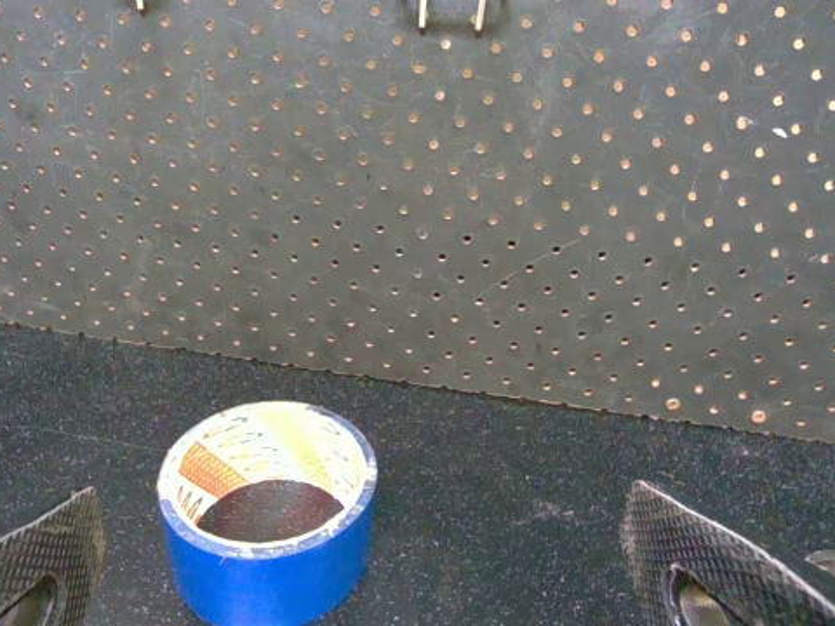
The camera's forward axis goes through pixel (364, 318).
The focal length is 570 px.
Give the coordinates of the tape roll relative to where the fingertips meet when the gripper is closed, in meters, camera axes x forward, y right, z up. (0.190, -0.049, -0.049)
